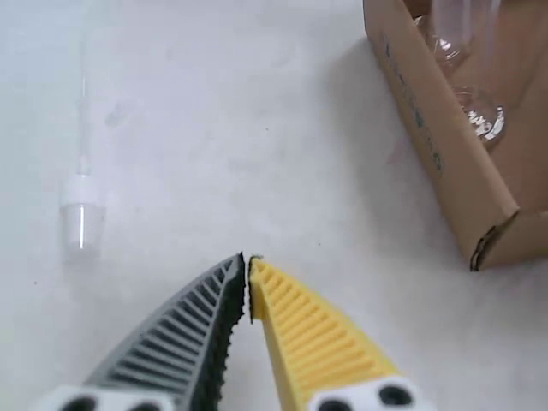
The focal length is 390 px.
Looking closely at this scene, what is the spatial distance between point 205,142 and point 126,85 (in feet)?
0.32

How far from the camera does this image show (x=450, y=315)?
187mm

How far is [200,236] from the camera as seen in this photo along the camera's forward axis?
223 mm

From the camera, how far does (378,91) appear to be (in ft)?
0.85

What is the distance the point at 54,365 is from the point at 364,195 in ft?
0.63

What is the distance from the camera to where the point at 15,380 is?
20.5 centimetres

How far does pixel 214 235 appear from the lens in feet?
0.72

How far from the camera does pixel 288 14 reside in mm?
314

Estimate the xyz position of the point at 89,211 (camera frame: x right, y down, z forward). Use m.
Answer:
(-0.114, 0.003, 0.238)

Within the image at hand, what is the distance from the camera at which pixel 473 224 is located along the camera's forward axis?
17.8 cm

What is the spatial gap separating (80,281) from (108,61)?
192 mm

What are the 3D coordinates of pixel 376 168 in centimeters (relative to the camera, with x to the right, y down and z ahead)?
(6.1, -2.3, 23.3)

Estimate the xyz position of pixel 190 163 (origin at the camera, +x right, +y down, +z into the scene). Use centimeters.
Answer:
(-5.6, -2.9, 25.3)

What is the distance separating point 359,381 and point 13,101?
363 millimetres

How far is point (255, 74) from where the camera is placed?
287 mm

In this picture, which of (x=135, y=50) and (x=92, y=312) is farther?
(x=135, y=50)

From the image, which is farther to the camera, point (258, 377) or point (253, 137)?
point (253, 137)

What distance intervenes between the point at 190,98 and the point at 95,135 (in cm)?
7.2

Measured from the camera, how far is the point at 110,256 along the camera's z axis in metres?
0.23

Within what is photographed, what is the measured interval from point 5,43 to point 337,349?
1.469 feet

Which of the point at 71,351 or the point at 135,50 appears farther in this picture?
the point at 135,50
